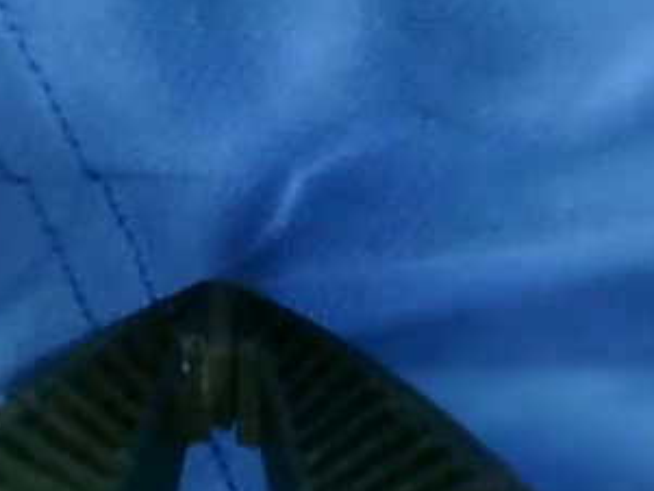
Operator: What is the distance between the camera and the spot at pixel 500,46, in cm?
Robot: 10.9 cm
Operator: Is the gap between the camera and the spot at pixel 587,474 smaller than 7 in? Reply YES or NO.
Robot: YES
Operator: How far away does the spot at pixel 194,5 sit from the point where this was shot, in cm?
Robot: 10.4 cm
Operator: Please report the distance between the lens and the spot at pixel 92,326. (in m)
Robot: 0.118 m
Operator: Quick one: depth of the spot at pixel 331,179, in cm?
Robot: 11.4 cm
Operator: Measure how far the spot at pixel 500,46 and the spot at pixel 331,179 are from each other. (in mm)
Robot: 24 mm
